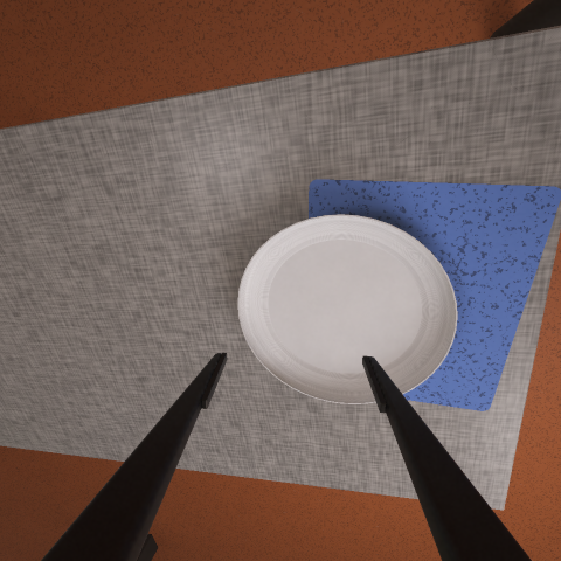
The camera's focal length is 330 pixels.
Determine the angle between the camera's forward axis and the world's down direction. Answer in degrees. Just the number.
29

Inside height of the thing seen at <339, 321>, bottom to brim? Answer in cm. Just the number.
2.3

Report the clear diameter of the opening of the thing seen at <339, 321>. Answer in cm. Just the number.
27.6

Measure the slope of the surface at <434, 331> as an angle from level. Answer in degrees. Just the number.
24

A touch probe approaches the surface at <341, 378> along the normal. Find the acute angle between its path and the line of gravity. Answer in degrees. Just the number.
17

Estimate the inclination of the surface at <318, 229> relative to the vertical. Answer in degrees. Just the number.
66

